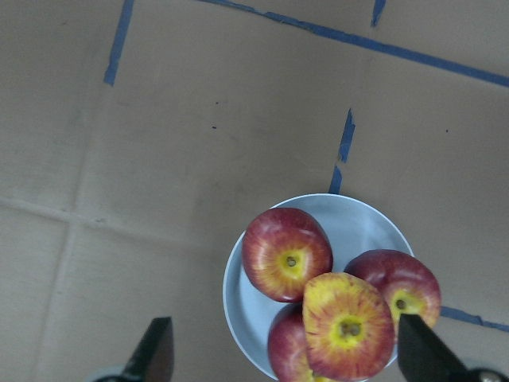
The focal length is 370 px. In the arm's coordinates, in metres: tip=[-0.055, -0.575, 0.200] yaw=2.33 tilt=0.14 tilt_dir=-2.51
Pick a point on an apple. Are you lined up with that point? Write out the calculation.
Apple: pixel (287, 250)
Spot straight below the gripper: (269, 274)
Error right in the picture ≈ 0.014 m
Error up in the picture ≈ 0.019 m
Picture right, in the arm's axes = (cos(yaw), sin(yaw)) = (cos(2.33), sin(2.33)) = (-0.688, 0.725)
Picture up, in the arm's axes = (-sin(yaw), cos(yaw)) = (-0.725, -0.688)
Move = error right × picture right + error up × picture up = 0.014 × (-0.688, 0.725) + 0.019 × (-0.725, -0.688) = (-0.023, -0.003) m
Target = tip + move = (-0.055, -0.575) + (-0.023, -0.003) = (-0.078, -0.578) m
Distance to move = √((-0.023)² + (-0.003)²) = 0.023 m
Lined up (within 0.02 m)? 0.023 ≥ 0.02, so no
